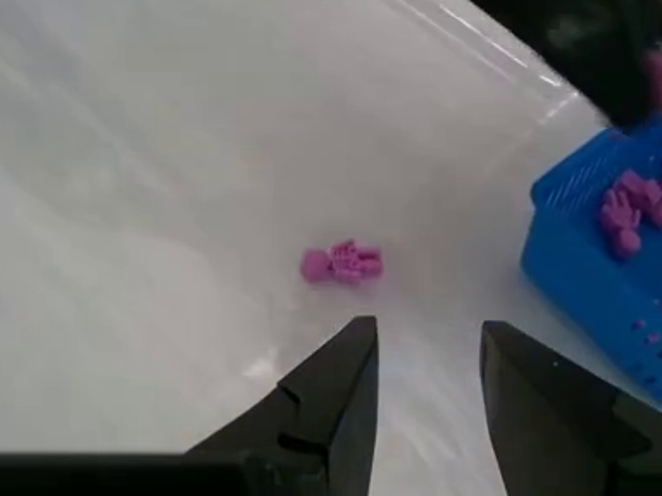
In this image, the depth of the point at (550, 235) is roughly 213 mm.
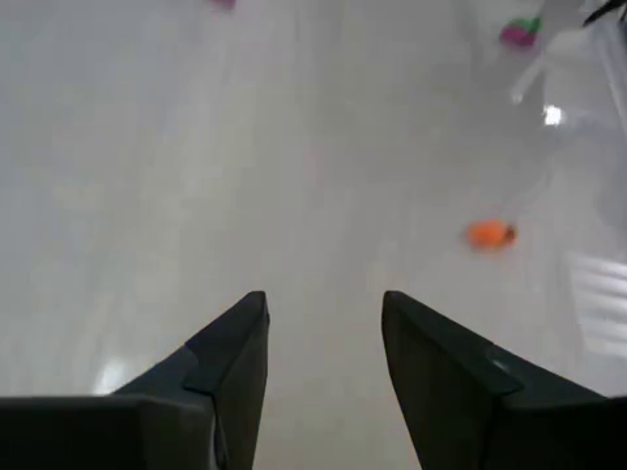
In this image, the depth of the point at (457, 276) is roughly 322 mm.
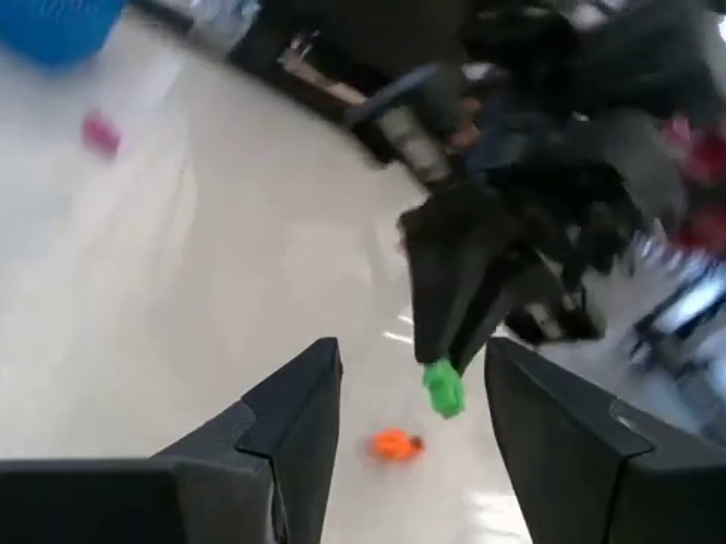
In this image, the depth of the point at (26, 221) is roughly 305 mm.
